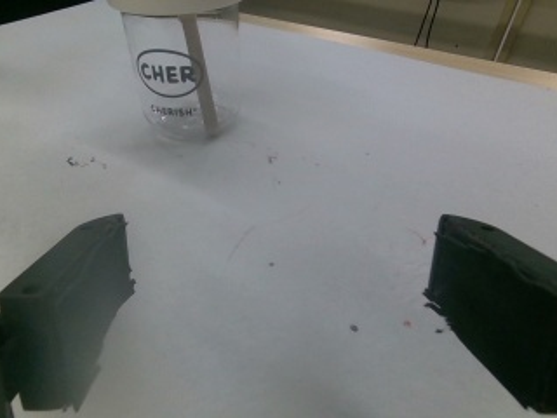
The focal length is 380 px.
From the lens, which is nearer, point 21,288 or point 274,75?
point 21,288

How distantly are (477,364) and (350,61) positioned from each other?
29.8 centimetres

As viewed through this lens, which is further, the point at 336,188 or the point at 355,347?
the point at 336,188

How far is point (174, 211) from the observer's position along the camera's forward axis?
204 millimetres

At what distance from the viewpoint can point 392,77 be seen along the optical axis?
345mm

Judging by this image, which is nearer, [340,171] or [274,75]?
[340,171]

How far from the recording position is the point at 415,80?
339 mm

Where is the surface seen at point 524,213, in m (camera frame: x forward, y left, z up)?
(0.212, -0.130, -0.002)

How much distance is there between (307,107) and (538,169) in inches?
6.17

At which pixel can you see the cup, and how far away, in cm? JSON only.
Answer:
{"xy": [185, 74], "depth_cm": 21.9}

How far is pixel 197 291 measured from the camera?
6.52 inches

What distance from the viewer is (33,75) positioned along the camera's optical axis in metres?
0.34

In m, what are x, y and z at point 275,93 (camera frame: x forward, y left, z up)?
(0.315, 0.003, 0.096)

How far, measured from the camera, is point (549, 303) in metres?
0.07

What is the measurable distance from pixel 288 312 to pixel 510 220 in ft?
0.43

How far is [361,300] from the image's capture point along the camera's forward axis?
0.17m

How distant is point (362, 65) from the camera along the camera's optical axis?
364 mm

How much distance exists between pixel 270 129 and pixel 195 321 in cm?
15.9
